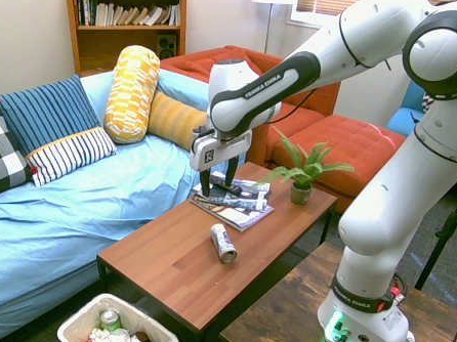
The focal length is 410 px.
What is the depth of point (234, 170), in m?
1.112
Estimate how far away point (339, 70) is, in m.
0.705
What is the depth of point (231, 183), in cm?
113.1
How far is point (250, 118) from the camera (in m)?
0.807
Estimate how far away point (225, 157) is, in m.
1.047
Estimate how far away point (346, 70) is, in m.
0.704
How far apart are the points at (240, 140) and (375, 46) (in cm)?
44.1
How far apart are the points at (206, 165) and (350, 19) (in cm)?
45.2
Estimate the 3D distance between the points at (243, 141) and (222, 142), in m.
0.090
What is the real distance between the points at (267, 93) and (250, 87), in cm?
3.8
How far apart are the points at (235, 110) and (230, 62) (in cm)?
14.9
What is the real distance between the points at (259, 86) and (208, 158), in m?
0.270
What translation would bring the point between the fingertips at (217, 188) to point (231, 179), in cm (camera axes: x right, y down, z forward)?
3.7, -2.6, 0.4
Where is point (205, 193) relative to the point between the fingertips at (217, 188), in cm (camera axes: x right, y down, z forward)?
-3.6, 1.2, -3.1
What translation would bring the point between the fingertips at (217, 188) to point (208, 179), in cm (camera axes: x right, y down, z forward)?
-3.1, -2.1, -6.7
